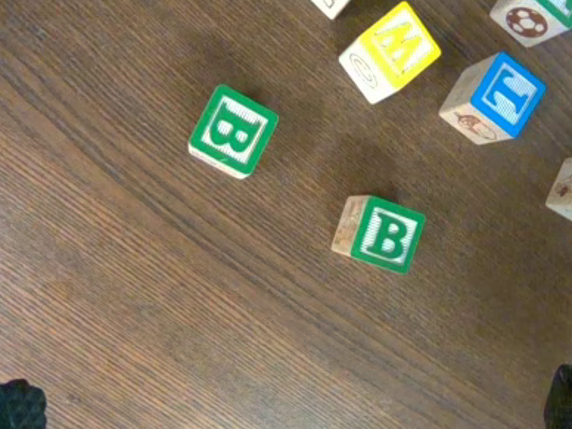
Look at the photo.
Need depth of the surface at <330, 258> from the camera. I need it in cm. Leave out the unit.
24.8
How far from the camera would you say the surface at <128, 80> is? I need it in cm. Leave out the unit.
22.9
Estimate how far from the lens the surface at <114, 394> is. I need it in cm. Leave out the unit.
22.9
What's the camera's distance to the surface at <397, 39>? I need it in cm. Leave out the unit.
22.0
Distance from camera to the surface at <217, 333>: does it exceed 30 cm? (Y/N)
N.
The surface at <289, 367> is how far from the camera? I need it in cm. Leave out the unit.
24.5
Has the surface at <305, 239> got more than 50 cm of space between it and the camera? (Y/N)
N.
